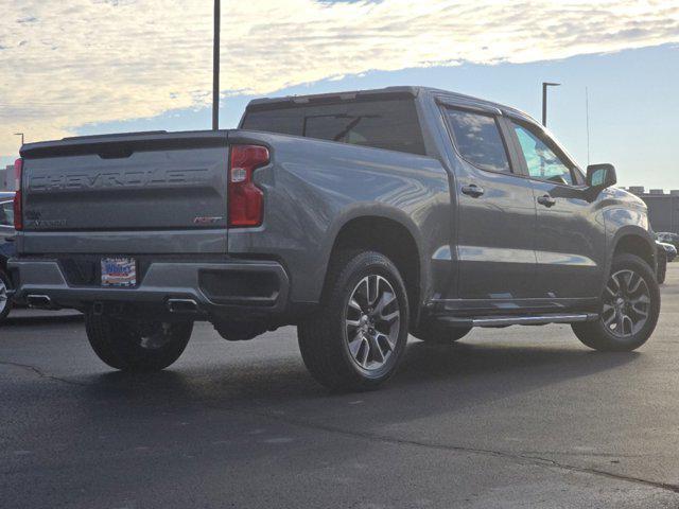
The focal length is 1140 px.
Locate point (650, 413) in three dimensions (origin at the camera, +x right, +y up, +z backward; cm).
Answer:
(179, -91, -652)

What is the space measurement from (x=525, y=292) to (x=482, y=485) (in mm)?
4163

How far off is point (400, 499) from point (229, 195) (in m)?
2.56

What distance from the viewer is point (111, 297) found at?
682 centimetres

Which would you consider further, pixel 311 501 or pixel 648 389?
pixel 648 389

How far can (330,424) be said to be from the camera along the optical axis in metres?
6.13

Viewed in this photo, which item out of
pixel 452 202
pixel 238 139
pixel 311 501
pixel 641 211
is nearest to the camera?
pixel 311 501

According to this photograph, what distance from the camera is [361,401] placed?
22.9ft

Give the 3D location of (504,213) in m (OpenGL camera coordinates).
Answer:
(1.22, 0.30, -8.42)

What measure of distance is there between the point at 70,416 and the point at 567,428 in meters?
2.74

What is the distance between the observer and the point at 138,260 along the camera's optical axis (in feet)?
22.2

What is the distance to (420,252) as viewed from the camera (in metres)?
7.64

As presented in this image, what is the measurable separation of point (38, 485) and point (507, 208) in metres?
4.69

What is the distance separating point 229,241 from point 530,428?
6.46ft

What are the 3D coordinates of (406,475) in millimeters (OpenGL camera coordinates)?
(289, -948, -4867)

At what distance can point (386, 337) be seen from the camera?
7.42 m

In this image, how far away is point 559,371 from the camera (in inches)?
336

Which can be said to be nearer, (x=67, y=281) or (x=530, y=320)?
(x=67, y=281)

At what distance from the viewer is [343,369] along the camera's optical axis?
7027 mm

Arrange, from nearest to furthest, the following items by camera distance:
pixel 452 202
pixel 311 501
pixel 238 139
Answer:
pixel 311 501 → pixel 238 139 → pixel 452 202

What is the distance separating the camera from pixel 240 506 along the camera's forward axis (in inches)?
171

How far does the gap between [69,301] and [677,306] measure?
11649 millimetres
